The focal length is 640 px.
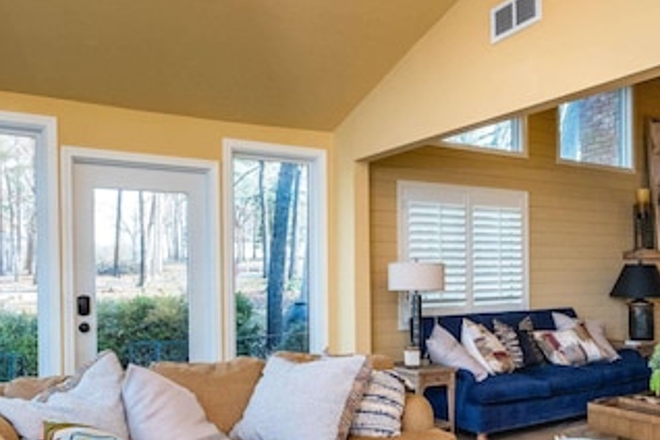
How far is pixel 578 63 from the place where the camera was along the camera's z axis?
328cm

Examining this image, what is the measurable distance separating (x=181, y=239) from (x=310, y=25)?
1.65 m

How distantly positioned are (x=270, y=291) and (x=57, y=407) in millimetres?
2565

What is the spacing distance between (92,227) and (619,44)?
324 centimetres

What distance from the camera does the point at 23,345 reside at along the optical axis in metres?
3.98

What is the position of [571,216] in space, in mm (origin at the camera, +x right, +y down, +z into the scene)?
(2449, -20, 6408)

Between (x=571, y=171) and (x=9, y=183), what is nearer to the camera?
(x=9, y=183)

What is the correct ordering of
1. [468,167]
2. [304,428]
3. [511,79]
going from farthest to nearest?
[468,167] > [511,79] > [304,428]

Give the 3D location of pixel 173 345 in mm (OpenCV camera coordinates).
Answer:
(-1075, 877, 4417)

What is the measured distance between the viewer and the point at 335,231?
4971 millimetres

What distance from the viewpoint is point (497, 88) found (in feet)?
12.4

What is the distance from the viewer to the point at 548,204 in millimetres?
6258

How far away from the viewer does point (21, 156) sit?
4130mm

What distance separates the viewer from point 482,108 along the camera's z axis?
3.85 m

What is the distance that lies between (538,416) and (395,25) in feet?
9.79

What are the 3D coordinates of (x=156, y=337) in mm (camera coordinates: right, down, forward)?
(-1171, 808, 4364)

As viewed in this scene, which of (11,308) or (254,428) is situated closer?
(254,428)

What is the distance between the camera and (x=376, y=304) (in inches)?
203

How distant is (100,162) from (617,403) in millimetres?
3690

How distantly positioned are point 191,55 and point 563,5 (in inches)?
84.8

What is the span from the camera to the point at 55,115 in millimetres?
4142

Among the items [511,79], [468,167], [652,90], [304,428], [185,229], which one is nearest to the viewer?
[304,428]

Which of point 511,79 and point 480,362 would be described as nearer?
point 511,79
